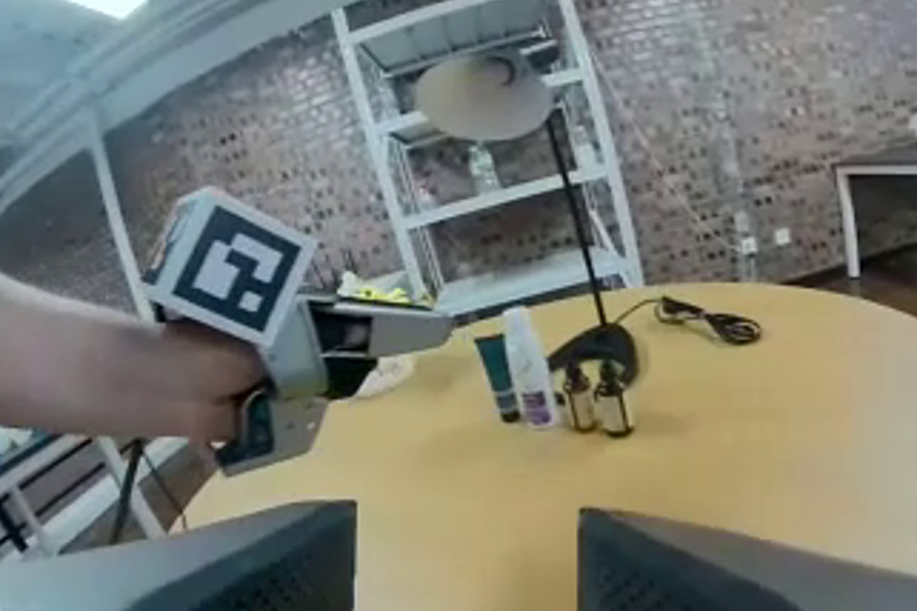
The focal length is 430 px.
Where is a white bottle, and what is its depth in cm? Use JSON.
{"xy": [532, 384], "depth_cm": 46.9}
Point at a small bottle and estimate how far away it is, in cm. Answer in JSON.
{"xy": [609, 401], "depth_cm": 41.3}
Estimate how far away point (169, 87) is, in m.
2.407
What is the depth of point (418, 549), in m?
0.345
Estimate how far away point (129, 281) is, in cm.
267.8
